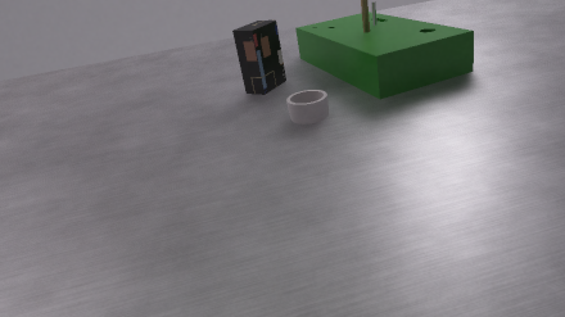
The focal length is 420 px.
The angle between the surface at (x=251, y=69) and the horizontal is 90°.
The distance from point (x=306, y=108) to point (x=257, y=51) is 9 cm.
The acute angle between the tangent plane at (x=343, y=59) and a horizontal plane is 90°.
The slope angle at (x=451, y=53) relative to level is 90°.
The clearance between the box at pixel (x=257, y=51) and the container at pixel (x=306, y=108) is 6 cm.
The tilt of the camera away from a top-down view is 63°.
